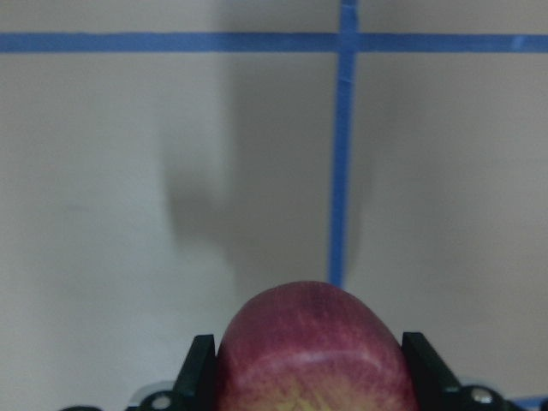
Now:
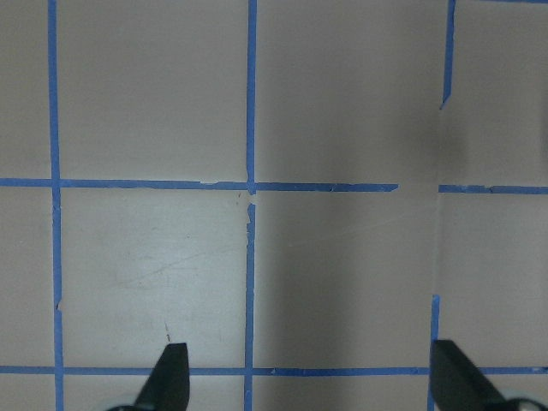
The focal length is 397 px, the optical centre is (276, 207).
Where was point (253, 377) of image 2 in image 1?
out of view
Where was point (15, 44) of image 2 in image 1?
out of view
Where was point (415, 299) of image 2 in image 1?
out of view
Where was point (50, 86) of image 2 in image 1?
out of view
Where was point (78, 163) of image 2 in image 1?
out of view
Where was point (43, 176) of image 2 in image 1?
out of view
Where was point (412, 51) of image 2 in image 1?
out of view
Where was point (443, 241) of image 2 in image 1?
out of view
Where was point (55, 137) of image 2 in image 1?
out of view
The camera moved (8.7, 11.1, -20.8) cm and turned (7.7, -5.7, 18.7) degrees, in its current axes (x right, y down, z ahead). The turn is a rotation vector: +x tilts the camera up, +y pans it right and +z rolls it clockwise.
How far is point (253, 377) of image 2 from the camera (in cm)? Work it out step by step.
In image 1: out of view, so can't triangulate
Depth by eye ≈ 51.2 cm
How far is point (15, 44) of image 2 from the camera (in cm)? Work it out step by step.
In image 1: out of view, so can't triangulate
Depth by eye ≈ 47.0 cm
